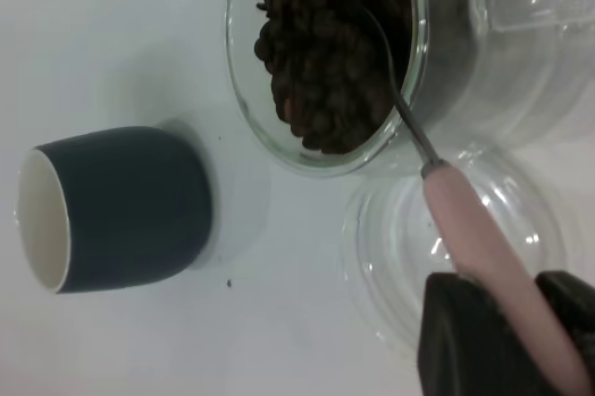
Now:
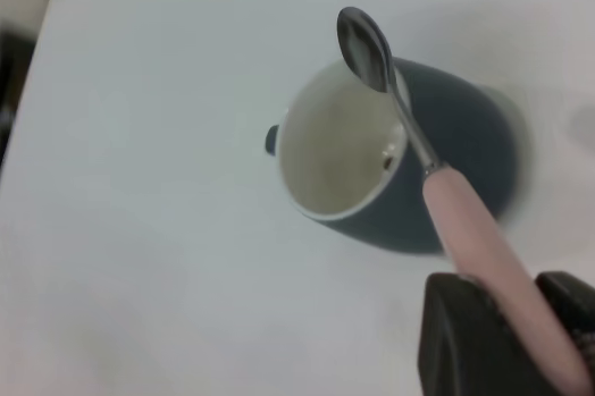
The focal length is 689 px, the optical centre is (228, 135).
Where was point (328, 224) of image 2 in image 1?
[60, 292]
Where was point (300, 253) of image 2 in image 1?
[127, 298]
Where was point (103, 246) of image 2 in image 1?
[22, 342]
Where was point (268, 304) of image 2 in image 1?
[125, 349]
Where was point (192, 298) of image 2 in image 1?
[84, 364]
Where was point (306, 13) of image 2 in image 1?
[67, 94]
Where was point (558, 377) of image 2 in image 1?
on the gripper
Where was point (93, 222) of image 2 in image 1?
[10, 324]
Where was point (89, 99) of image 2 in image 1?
out of view
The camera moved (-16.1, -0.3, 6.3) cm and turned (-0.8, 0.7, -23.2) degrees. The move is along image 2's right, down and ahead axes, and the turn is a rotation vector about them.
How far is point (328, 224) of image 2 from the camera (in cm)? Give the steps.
In image 1: (60, 292)
Lens distortion: small
Without the rotation = (60, 292) rotated by (0.8, -0.7, 23.2) degrees = (5, 202)
Disparity in x = 5 - 328 = -323 px
Pixels from centre = 5 - 228 = -223 px
Depth = (focal length * move right - pixels from centre * move ahead) / disparity = (689 * (-16.1) - (-223) * 6.3) / (-323) = (-11092.9 - (-1404.9)) / (-323) = -9688 / (-323) = 30.0 cm
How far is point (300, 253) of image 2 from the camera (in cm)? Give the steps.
In image 1: (127, 298)
Lens distortion: small
Without the rotation = (127, 298) rotated by (0.8, -0.7, 23.2) degrees = (65, 234)
Disparity in x = 65 - 300 = -235 px
Pixels from centre = 65 - 228 = -163 px
Depth = (focal length * move right - pixels from centre * move ahead) / disparity = (689 * (-16.1) - (-163) * 6.3) / (-235) = (-11092.9 - (-1026.9)) / (-235) = -10066 / (-235) = 42.8 cm
